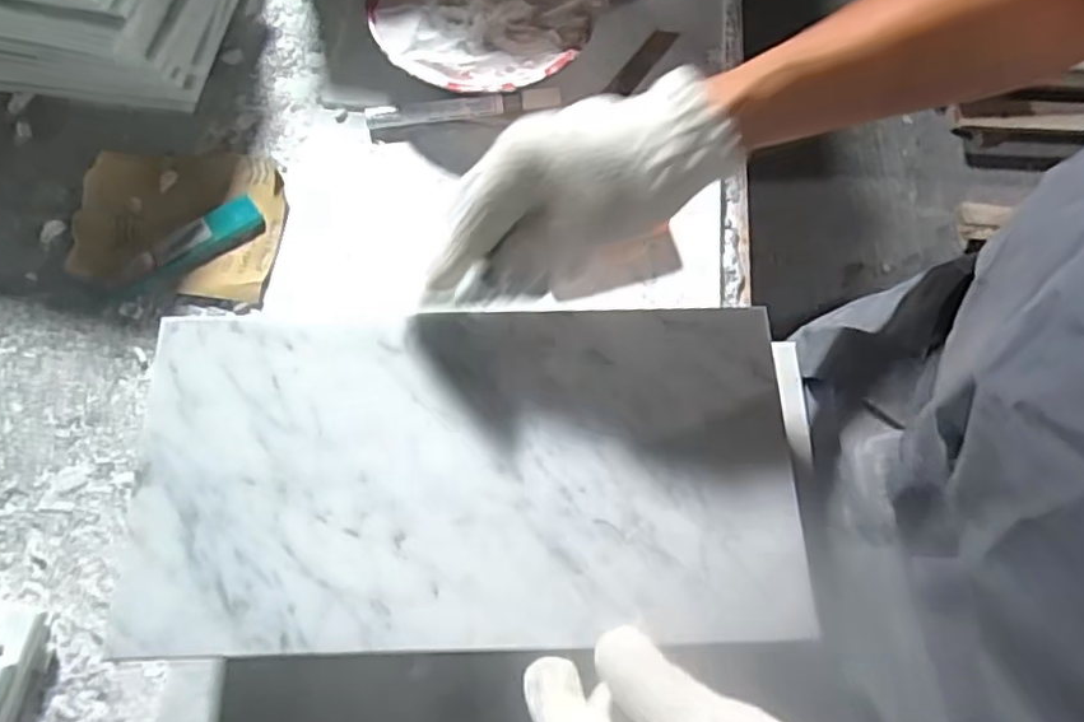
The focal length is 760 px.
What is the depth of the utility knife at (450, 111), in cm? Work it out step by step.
Opposite edges: (366, 126), (560, 92)
True size across the view ≈ 14.7 cm
Size in the image = sqrt((560 - 366)^2 + (126 - 92)^2) = 197 px
Distance = focal length * true size / size in the image = 760 * 14.7 / 197 = 56.7 cm
